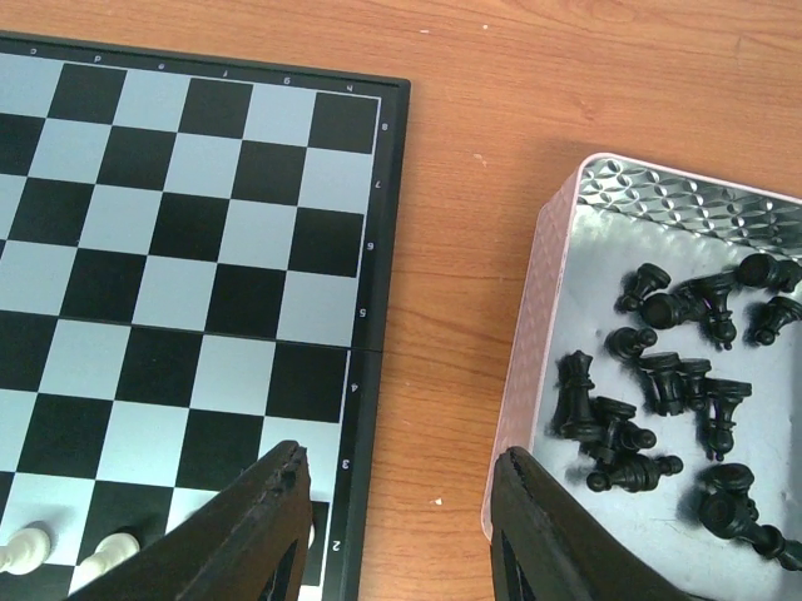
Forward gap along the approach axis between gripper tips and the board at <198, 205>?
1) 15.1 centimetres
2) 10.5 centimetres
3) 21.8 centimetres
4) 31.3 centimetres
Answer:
1
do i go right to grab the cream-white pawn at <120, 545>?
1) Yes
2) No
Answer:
2
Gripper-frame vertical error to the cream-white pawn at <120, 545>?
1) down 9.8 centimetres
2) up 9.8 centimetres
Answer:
1
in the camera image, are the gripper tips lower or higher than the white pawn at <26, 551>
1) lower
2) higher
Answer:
2
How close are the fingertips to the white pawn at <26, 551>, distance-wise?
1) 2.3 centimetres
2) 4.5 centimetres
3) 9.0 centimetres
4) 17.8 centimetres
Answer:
4
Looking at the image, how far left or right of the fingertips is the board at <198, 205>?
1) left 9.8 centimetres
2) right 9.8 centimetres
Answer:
1
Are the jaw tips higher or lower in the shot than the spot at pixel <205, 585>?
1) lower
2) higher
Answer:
2
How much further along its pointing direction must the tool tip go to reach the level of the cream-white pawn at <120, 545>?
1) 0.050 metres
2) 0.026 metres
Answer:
1
